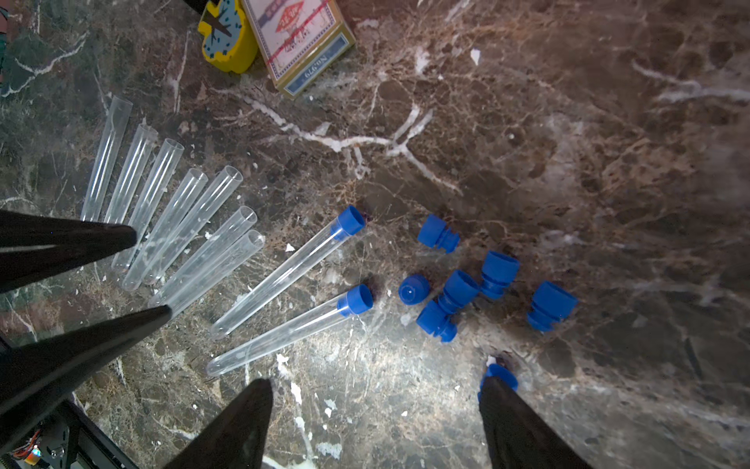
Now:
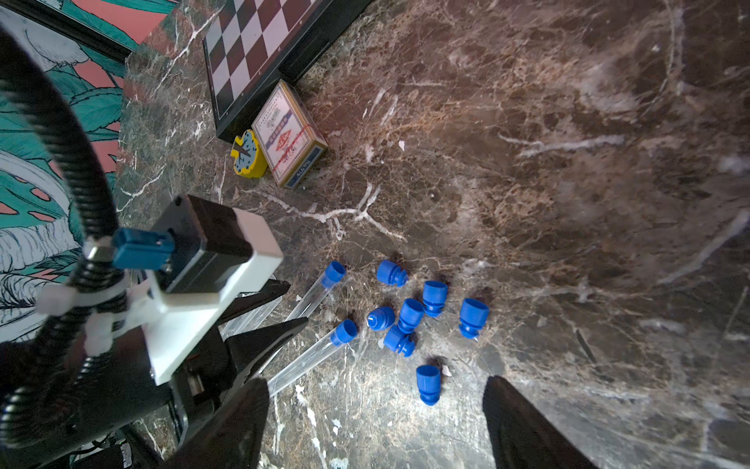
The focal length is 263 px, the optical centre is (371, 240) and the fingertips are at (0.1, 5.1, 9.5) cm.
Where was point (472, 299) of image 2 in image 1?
[550, 283]
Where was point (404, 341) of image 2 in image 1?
[446, 322]
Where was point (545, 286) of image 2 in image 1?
[655, 279]
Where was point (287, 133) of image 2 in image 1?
[297, 7]
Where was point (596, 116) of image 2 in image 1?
out of view
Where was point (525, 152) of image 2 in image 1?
[669, 94]
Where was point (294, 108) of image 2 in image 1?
out of view
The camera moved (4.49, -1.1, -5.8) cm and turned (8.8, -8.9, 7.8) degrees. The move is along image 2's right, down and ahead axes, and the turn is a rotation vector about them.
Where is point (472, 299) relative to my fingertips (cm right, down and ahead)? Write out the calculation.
Same point in image 1: (550, 283)
Lens distortion: small
With the camera's turn undone = (550, 283) rotated by (-8.8, 8.9, -7.8) degrees = (633, 302)
Disparity in x = 633 − 472 = 161 px
Pixels from centre = 633 − 371 = 262 px
Depth = (focal length × move right − pixels from centre × move ahead) ÷ disparity = (263 × 4.49 − 262 × (-5.8)) ÷ 161 = (1180.87 − (-1519.6)) ÷ 161 = 2700.47 ÷ 161 = 16.8 cm
Right of the camera ≈ 6.4 cm
Down from the camera ≈ 3.5 cm
Offset = (right, down, depth) − fingertips = (6.4, 3.5, 16.8) − (0.1, 5.1, 9.5) = (6.3, -1.6, 7.3) cm
Between the fingers? no
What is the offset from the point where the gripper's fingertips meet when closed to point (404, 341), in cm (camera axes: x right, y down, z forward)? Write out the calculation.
Same point in image 1: (446, 322)
Lens distortion: small
With the camera's turn undone = (446, 322) rotated by (-8.8, 8.9, -7.8) degrees = (514, 360)
Disparity in x = 514 − 404 = 110 px
Pixels from centre = 514 − 371 = 143 px
Depth = (focal length × move right − pixels from centre × move ahead) ÷ disparity = (263 × 4.49 − 143 × (-5.8)) ÷ 110 = (1180.87 − (-829.4)) ÷ 110 = 2010.27 ÷ 110 = 18.3 cm
Right of the camera ≈ 2.3 cm
Down from the camera ≈ 6.5 cm
Offset = (right, down, depth) − fingertips = (2.3, 6.5, 18.3) − (0.1, 5.1, 9.5) = (2.2, 1.4, 8.8) cm
Between the fingers? no
